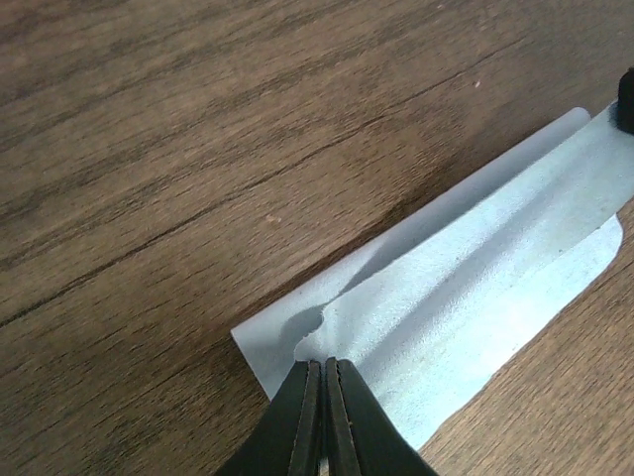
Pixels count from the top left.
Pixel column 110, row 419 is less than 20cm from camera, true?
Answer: Yes
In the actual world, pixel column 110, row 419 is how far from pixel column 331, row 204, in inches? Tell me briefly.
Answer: distance from pixel column 110, row 419 to pixel column 331, row 204 is roughly 3.1in
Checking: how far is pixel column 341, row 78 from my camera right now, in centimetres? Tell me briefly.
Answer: Pixel column 341, row 78 lies at roughly 11.6cm from the camera.
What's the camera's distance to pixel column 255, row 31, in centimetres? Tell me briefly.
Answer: Relative to the camera, pixel column 255, row 31 sits at a depth of 11.0cm.
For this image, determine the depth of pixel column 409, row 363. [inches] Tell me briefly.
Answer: Pixel column 409, row 363 has a depth from the camera of 4.4in.
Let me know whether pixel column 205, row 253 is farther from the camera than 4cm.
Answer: Yes
